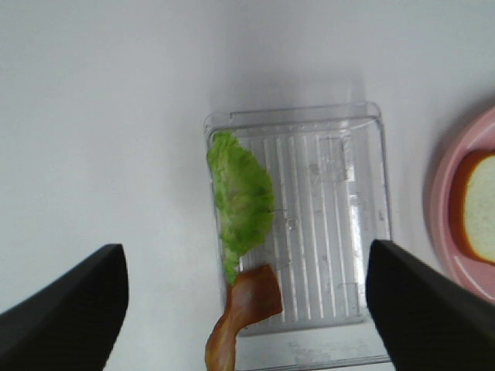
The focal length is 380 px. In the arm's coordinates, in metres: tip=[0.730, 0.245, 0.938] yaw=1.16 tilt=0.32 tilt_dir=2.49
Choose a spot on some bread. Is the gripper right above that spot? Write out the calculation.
Bread: at (472, 204)
Going straight down, the gripper lands at: (224, 203)
Error right in the image: about 0.206 m
Error up in the image: about -0.004 m
Image right, in the arm's axes = (cos(yaw), sin(yaw)) = (cos(1.16), sin(1.16)) = (0.399, 0.917)
Image up, in the arm's axes = (-sin(yaw), cos(yaw)) = (-0.917, 0.399)
Move = error right * image right + error up * image up = 0.206 * (0.399, 0.917) + (-0.004) * (-0.917, 0.399) = (0.086, 0.187) m
New position = tip + move = (0.730, 0.245) + (0.086, 0.187) = (0.816, 0.432) m
Distance to move = sqrt(0.086^2 + 0.187^2) = 0.206 m
Lined up (within 0.02 m)? 0.206 >= 0.02, so no
